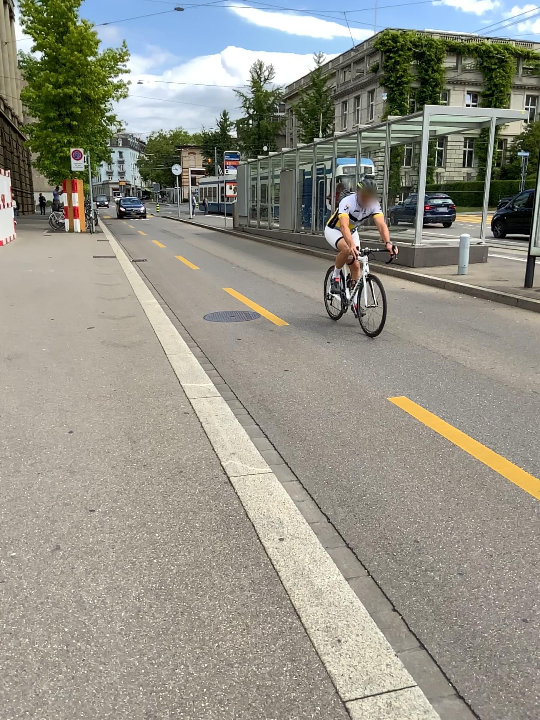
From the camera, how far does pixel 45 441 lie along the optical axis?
346 cm

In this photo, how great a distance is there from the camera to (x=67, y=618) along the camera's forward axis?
6.63 ft

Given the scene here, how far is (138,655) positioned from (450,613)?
1.14m

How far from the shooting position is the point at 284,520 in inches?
107

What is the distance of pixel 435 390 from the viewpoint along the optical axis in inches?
185

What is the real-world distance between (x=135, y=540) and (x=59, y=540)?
1.02 ft

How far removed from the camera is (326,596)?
219 centimetres

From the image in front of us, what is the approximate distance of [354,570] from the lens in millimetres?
2498

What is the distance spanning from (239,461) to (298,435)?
0.72 meters

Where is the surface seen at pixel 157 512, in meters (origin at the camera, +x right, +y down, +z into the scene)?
(-0.52, 0.70, 2.72)

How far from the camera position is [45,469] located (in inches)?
122

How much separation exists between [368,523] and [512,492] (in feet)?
2.64

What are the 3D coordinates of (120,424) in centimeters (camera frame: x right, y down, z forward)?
(-94, 42, 374)

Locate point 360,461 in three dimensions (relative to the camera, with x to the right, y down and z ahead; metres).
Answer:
(0.52, 0.61, 3.51)

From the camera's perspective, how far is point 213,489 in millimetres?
2967

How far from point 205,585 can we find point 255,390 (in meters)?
2.59

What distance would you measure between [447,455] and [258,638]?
6.35 feet

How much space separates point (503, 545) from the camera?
262cm
